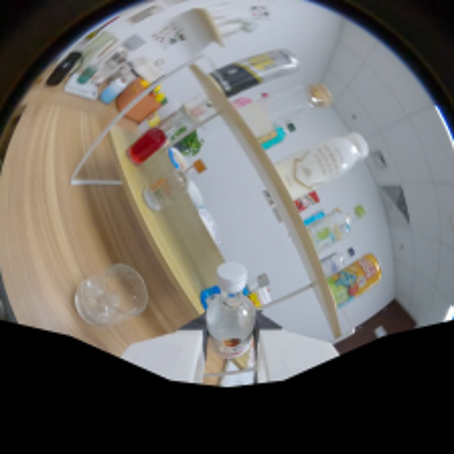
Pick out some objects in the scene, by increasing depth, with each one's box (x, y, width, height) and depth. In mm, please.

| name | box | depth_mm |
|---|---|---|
| wooden shelf | [191, 65, 149, 273] | 178 |
| white bottle | [276, 132, 93, 69] | 180 |
| orange snack bag | [326, 253, 55, 55] | 189 |
| clear glass cup | [75, 263, 73, 61] | 207 |
| red can | [126, 128, 40, 36] | 221 |
| wooden shelf | [109, 128, 116, 186] | 277 |
| green plant | [176, 132, 27, 24] | 1316 |

